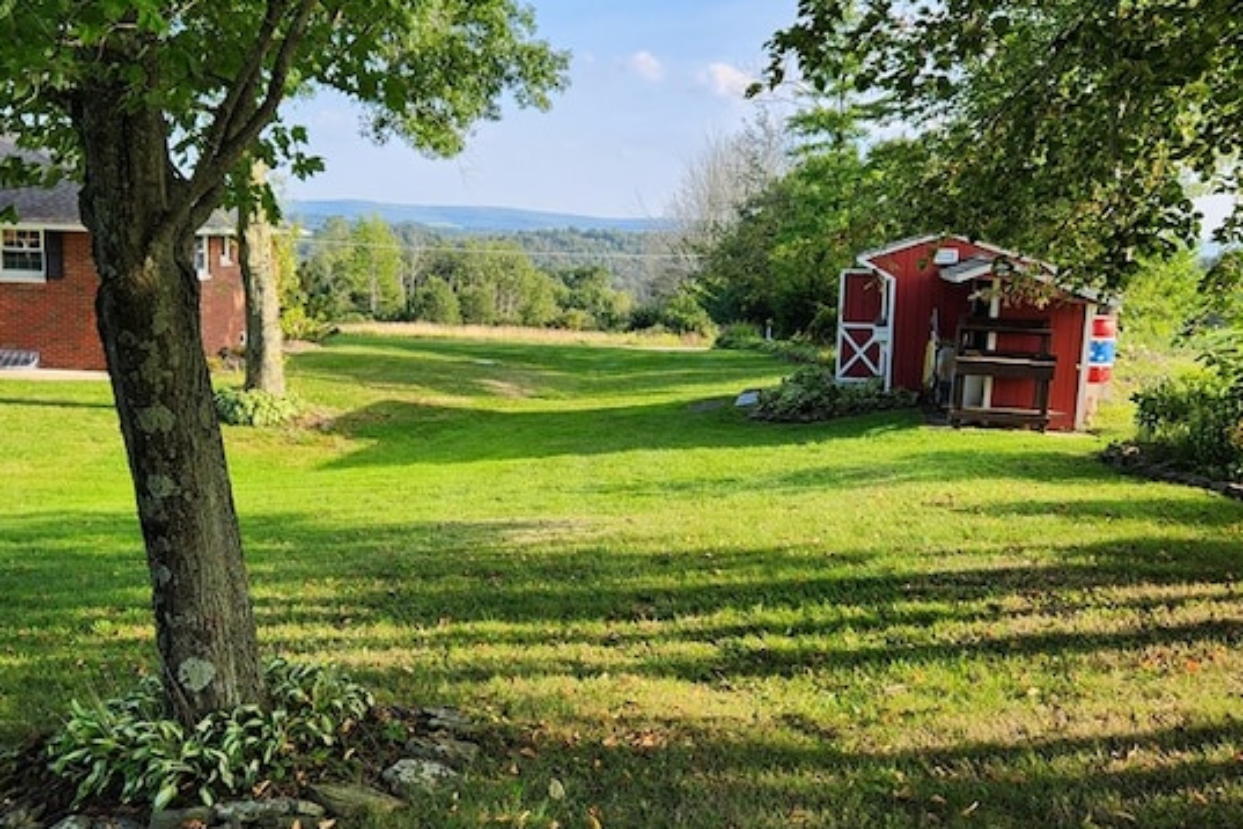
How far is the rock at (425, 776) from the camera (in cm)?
476.6
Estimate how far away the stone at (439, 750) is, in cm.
503.9
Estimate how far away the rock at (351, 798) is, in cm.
449.2
